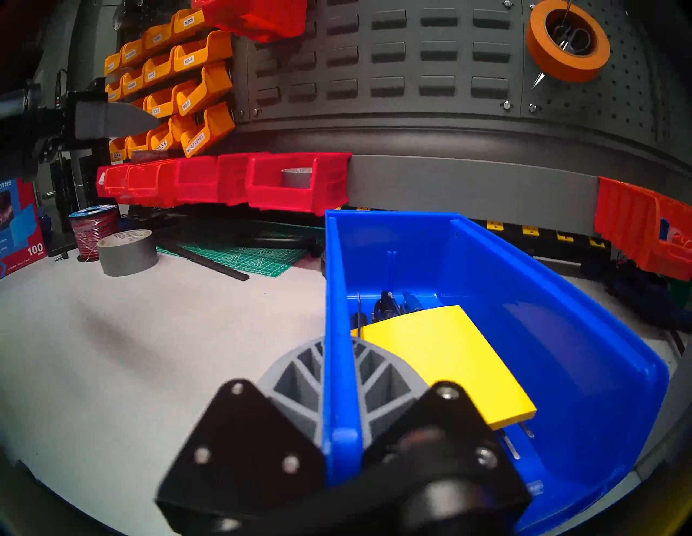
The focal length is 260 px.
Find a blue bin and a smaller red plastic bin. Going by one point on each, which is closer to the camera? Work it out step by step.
Blue bin: at (568, 332), depth ≈ 10.5 cm
Smaller red plastic bin: at (265, 188), depth ≈ 33.3 cm
Comparison: 10.5 < 33.3
Closer: blue bin
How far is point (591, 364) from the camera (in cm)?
9.2
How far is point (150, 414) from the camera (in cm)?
16.3
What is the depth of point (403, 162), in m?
0.379
